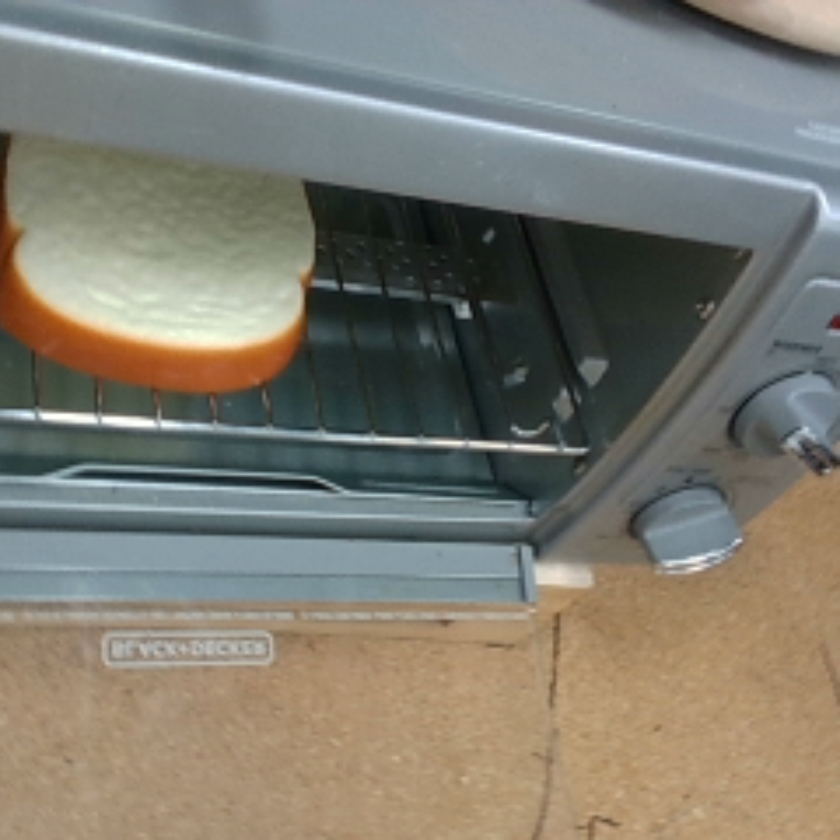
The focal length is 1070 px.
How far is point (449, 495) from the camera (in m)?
0.415
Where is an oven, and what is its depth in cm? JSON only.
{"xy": [568, 355], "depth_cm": 40.6}
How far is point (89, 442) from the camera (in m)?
0.374
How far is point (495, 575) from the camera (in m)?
0.419
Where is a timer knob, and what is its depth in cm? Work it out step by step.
Location: (687, 530)
Endpoints: (648, 551), (729, 511)
Apparent size = √((729 - 648)² + (551 - 511)²) = 90 px
Actual size ≈ 3.5 cm
Depth = focal length × actual size / apparent size = 1070 × 3.5 / 90 = 41.6 cm
